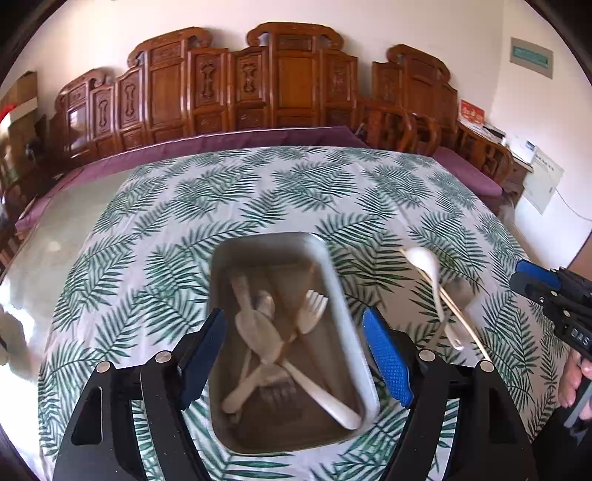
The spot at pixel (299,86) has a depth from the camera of 979mm.
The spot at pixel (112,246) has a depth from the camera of 297mm.
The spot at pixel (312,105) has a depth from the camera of 1043mm.
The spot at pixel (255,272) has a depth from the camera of 275mm.
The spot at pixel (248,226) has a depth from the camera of 342mm.
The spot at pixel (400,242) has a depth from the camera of 333mm.
